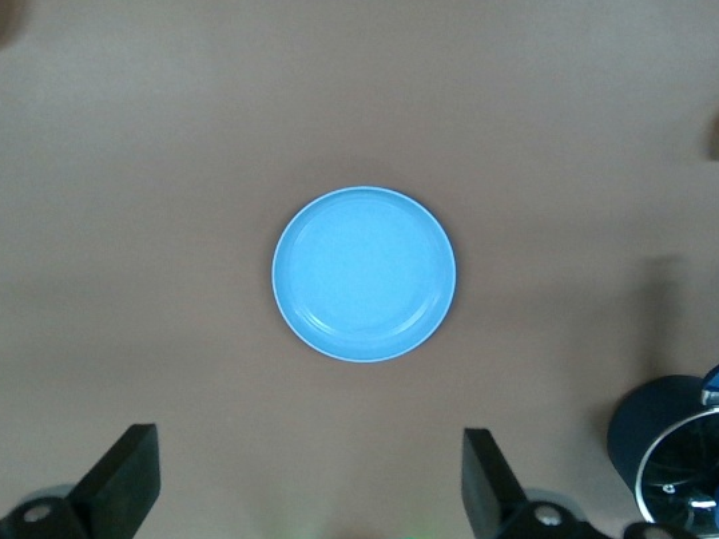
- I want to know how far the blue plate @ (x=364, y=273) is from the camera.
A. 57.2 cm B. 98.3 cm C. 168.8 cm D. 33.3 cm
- A.
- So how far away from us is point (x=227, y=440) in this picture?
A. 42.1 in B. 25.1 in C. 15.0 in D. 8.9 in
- B.
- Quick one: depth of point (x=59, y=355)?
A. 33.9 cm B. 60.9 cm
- B.
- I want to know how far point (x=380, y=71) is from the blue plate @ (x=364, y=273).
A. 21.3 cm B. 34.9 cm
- A.
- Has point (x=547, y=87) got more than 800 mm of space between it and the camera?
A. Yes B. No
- B.
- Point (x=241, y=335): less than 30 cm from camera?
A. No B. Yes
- A.
